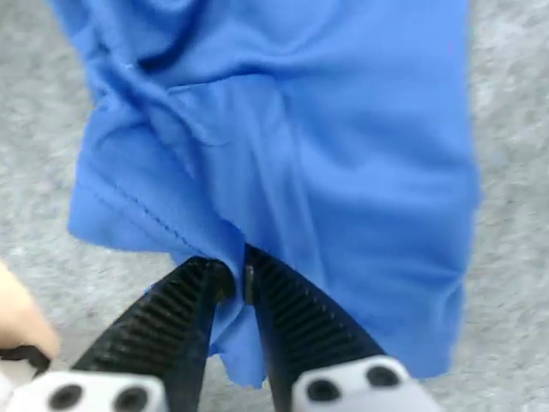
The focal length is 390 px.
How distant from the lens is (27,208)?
0.18m

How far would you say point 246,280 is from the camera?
123 mm

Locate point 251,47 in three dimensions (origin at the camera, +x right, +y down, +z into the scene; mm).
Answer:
(-6, -51, 130)

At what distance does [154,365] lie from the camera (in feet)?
0.27

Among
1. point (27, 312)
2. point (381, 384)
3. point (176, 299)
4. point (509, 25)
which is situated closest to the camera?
point (381, 384)

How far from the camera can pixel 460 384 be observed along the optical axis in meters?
0.22

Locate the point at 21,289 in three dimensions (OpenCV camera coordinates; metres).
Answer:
(-0.127, 0.045, 0.200)

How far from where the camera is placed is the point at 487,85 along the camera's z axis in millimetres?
148

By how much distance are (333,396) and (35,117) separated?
0.15 m

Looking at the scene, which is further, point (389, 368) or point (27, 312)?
point (27, 312)

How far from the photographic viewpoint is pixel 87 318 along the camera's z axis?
0.679 feet

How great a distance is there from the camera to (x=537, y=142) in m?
0.16

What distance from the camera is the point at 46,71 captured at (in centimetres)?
14.9

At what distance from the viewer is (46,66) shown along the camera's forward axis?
5.85 inches

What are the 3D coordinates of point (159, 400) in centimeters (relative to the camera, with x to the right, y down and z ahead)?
(-2.0, 3.6, 7.2)

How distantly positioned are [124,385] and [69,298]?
149 millimetres

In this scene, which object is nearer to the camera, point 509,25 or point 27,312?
point 509,25

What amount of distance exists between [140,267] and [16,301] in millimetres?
74

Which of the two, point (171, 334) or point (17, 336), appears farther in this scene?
point (17, 336)

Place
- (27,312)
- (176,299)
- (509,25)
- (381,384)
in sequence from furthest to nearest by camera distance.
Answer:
(27,312), (509,25), (176,299), (381,384)

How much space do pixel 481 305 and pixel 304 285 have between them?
13.1 centimetres

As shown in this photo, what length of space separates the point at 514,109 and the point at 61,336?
24.3 cm

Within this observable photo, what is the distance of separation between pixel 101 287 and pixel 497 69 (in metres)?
0.20
